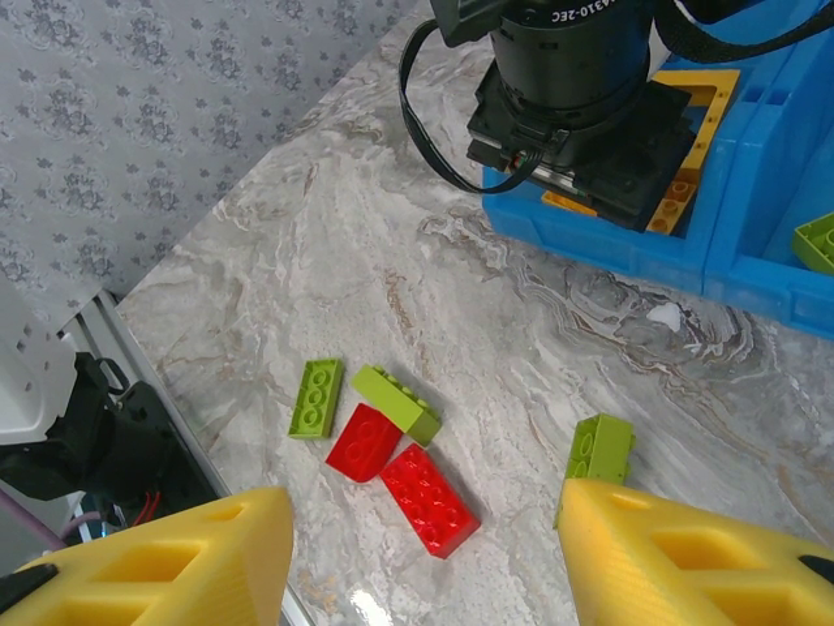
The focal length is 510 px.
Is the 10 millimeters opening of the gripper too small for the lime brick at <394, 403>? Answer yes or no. Yes.
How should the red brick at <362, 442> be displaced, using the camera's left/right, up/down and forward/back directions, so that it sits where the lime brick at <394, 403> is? Right 22 millimeters, up 28 millimeters and back 7 millimeters.
